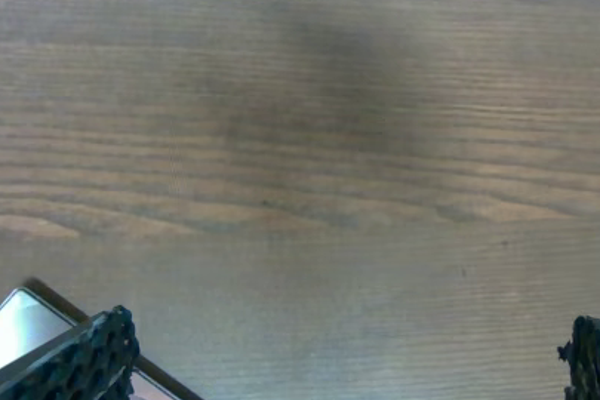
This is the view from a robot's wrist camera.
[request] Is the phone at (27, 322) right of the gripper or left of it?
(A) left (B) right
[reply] A
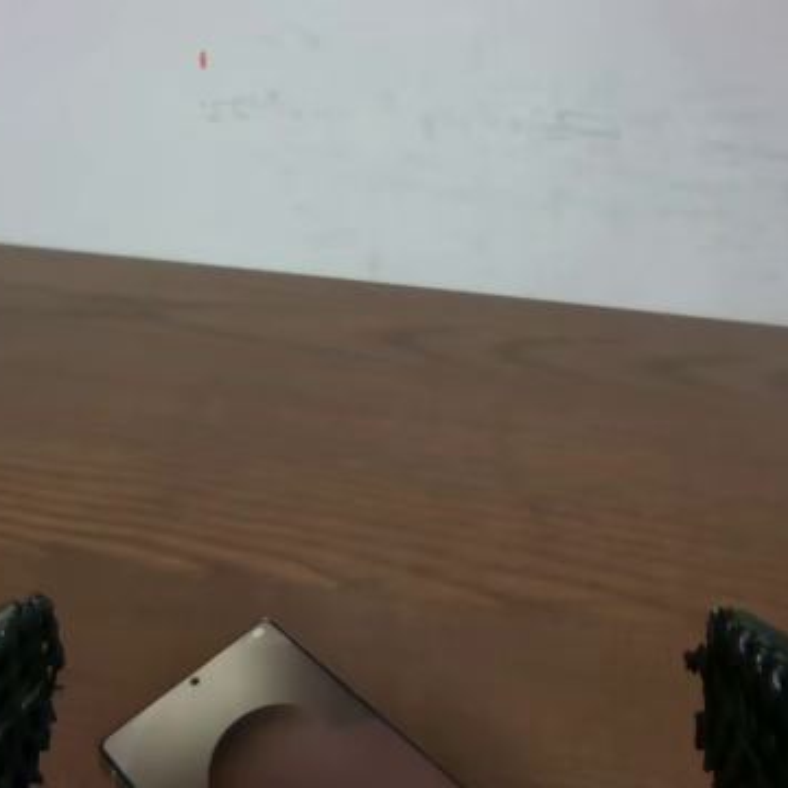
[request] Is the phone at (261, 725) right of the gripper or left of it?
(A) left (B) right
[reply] A
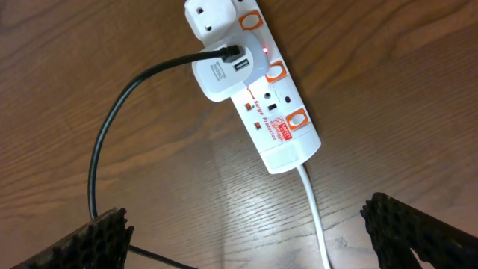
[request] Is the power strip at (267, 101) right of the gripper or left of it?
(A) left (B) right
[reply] B
